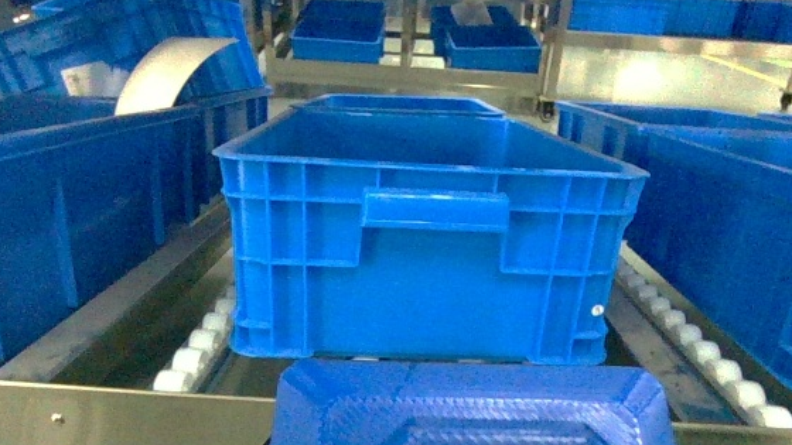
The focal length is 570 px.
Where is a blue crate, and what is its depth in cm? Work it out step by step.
Position in the image: (371, 226)
Opposite edges: (234, 230), (620, 240)
Span in pixels = sqrt((620 - 234)**2 + (240 - 230)**2) = 386 px
Physical span ~ 28.9 cm
Distance from the camera = focal length * physical span / span in pixels = 570 * 28.9 / 386 = 42.7 cm
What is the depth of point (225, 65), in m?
0.944
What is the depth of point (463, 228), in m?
0.398
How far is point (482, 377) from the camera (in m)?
0.069
